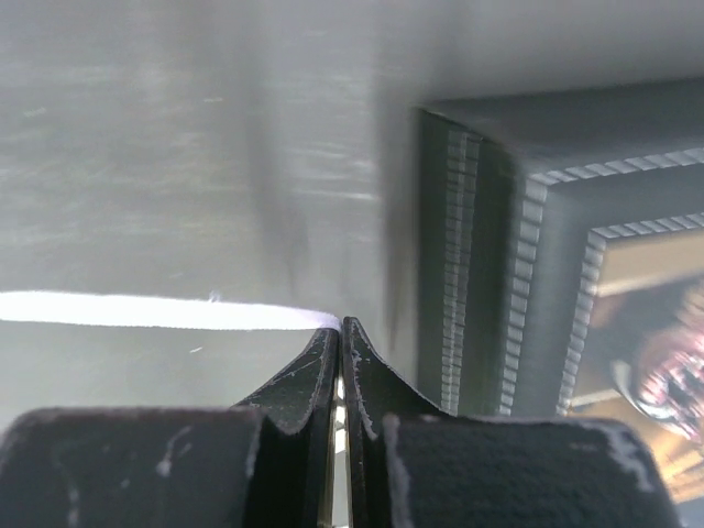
Operator: how about pixel (458, 388), is it farther than 30 cm from the camera
Robot: no
Operator: hey which is further back, pixel (297, 175) or pixel (541, 297)
Robot: pixel (297, 175)
Operator: How much distance separates the camera from pixel (364, 144)?
Robot: 16.8 cm
Operator: Pixel (657, 406) is how far from the camera?
Robot: 16.3 cm
Operator: Compute the depth of pixel (550, 117) in camera coordinates.
Robot: 13.2 cm
